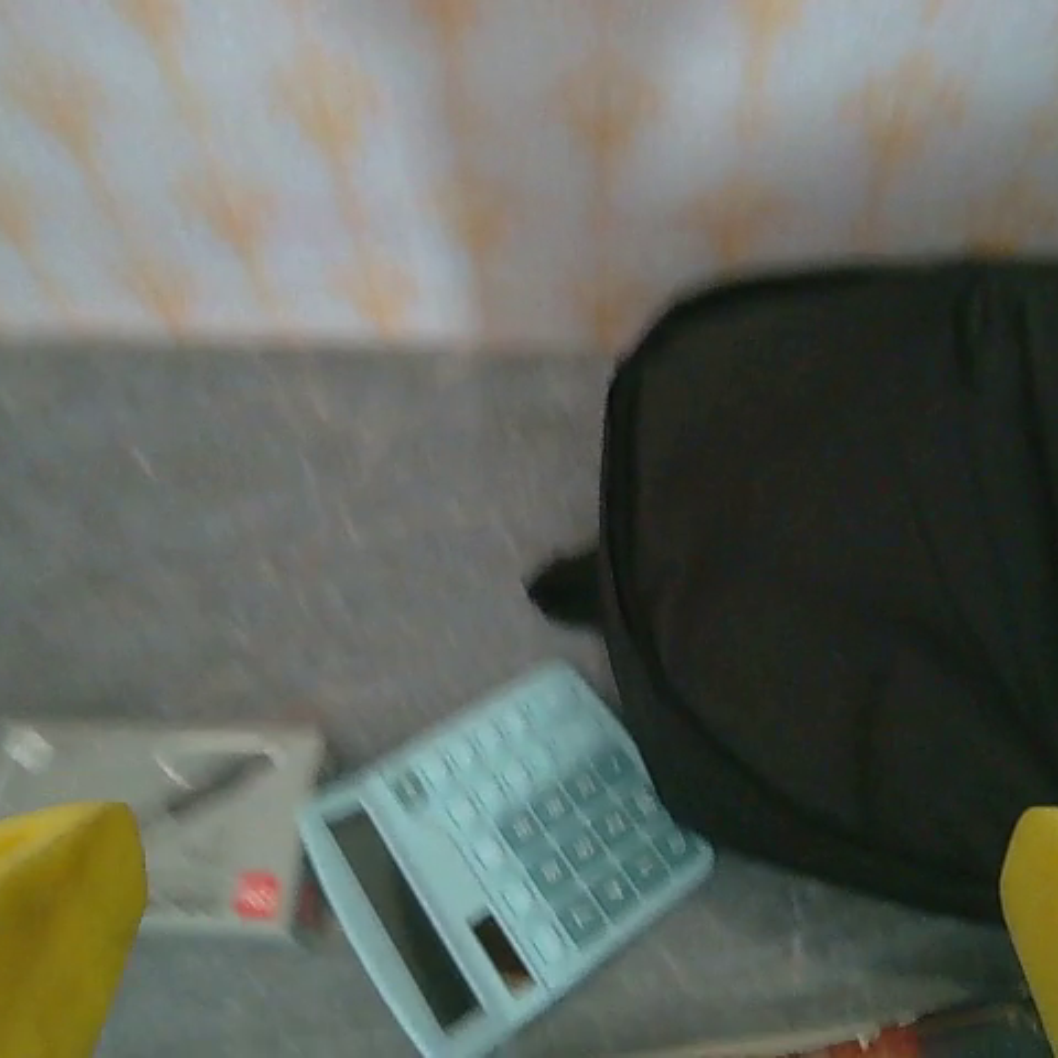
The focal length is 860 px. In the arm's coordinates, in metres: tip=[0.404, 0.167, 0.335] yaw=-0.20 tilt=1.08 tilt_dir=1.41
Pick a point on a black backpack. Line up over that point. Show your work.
Black backpack: at (918, 574)
Going straight down, the gripper lands at: (630, 1054)
Error right in the picture: about 0.120 m
Error up in the picture: about 0.153 m
Picture right, in the arm's axes = (cos(yaw), sin(yaw)) = (cos(-0.20), sin(-0.20)) = (0.980, -0.199)
Picture up, in the arm's axes = (-sin(yaw), cos(yaw)) = (0.199, 0.980)
Move = error right * picture right + error up * picture up = 0.120 * (0.980, -0.199) + 0.153 * (0.199, 0.980) = (0.148, 0.126) m
Target = tip + move = (0.404, 0.167) + (0.148, 0.126) = (0.552, 0.293) m
Distance to move = sqrt(0.148^2 + 0.126^2) = 0.194 m
Lined up already (within 0.02 m)? 0.194 >= 0.02, so no
